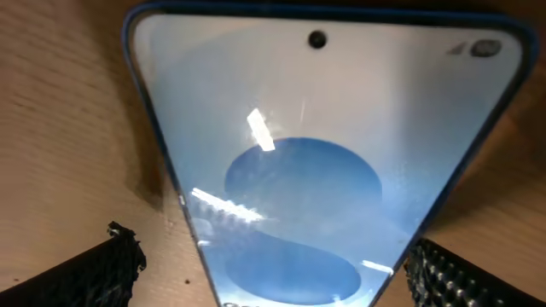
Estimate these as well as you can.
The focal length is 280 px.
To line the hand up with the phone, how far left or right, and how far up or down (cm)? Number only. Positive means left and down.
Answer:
[-1.2, -5.5]
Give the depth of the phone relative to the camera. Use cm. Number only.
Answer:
6.1
